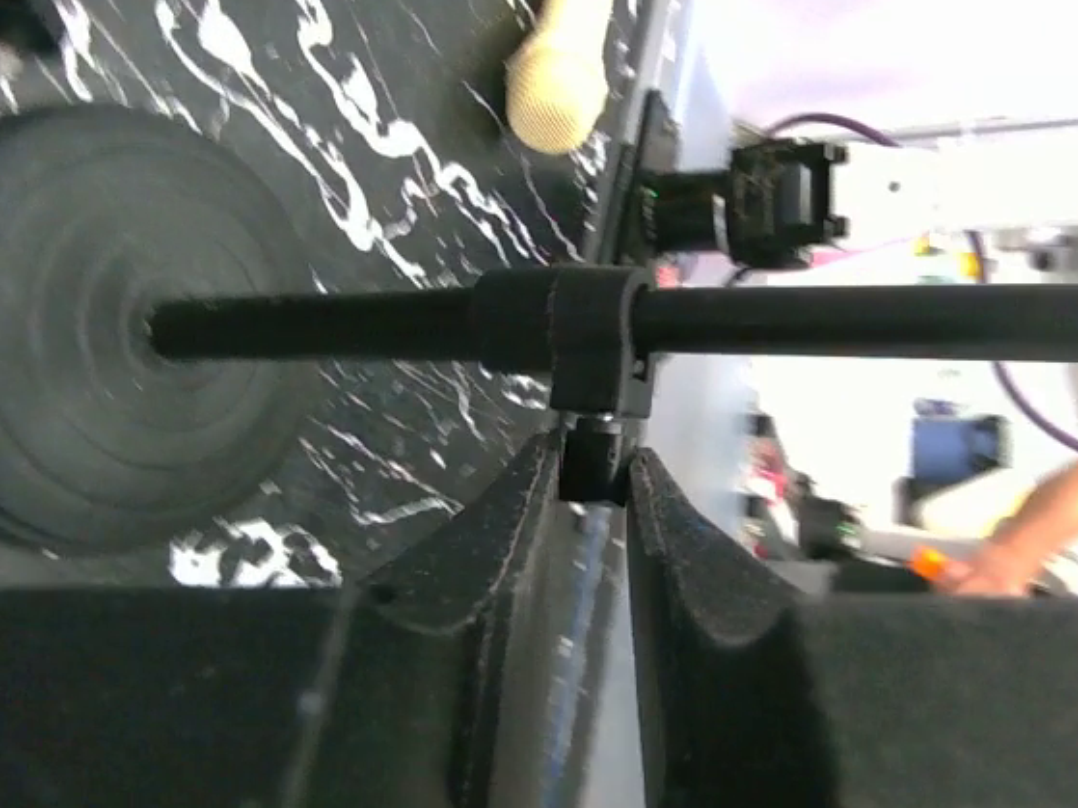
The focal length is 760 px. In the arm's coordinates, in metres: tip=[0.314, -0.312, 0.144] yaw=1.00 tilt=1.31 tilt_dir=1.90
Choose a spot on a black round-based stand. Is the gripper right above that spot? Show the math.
Black round-based stand: at (126, 446)
Where the gripper would land: (138, 428)
Offset right in the image: about -0.003 m
Offset up in the image: about -0.004 m
Image right, in the arm's axes = (cos(yaw), sin(yaw)) = (cos(1.00), sin(1.00)) = (0.540, 0.841)
Image up, in the arm's axes = (-sin(yaw), cos(yaw)) = (-0.841, 0.540)
Move = offset right * image right + offset up * image up = -0.003 * (0.540, 0.841) + (-0.004) * (-0.841, 0.540) = (0.002, -0.005) m
Goal = tip + move = (0.314, -0.312) + (0.002, -0.005) = (0.316, -0.317) m
Length of the move = sqrt(0.002^2 + (-0.005)^2) = 0.005 m
Lined up (within 0.02 m)? 0.005 < 0.02, so yes
